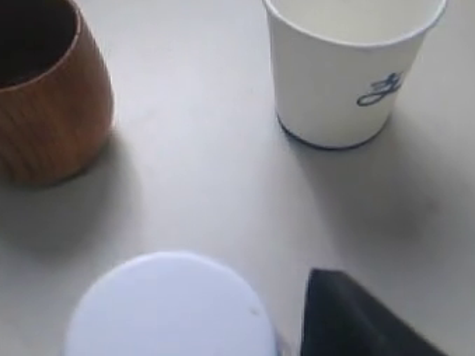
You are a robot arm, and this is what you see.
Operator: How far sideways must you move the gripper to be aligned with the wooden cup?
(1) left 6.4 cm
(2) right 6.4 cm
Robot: 1
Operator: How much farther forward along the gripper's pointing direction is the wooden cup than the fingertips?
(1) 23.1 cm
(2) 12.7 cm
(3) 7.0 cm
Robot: 1
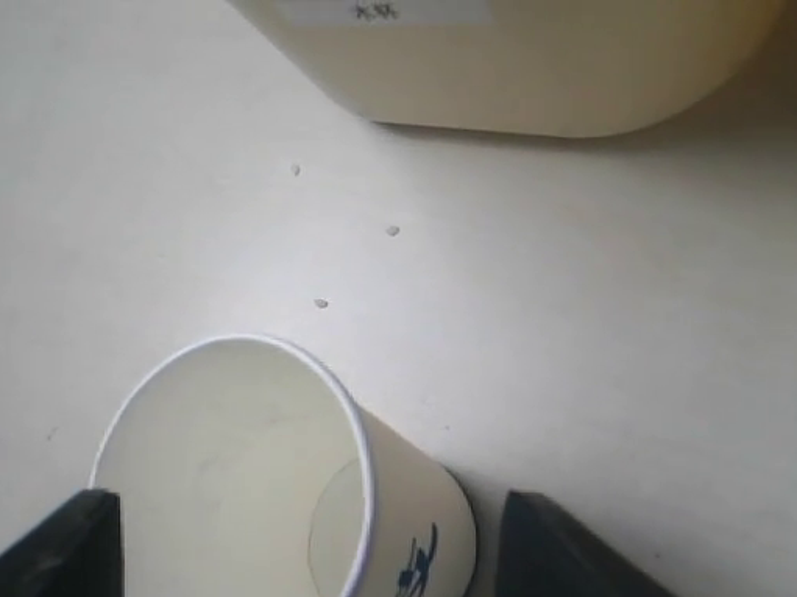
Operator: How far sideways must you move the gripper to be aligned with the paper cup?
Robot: Left 0.5 cm.
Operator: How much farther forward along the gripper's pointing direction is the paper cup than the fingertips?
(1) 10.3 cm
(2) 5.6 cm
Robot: 1
